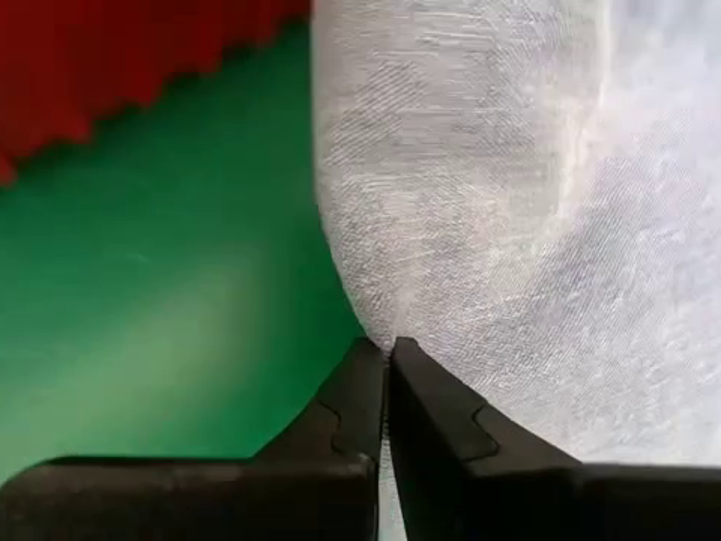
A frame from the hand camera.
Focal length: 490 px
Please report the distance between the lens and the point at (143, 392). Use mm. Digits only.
178
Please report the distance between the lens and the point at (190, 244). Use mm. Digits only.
198
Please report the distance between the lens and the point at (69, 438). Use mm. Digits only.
166
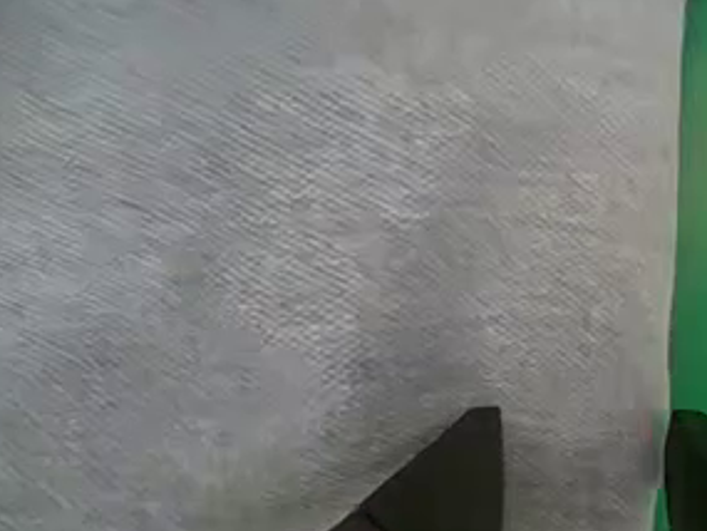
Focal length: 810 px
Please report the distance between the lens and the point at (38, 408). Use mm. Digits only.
121
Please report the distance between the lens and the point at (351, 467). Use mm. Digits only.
115
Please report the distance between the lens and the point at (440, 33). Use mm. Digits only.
120
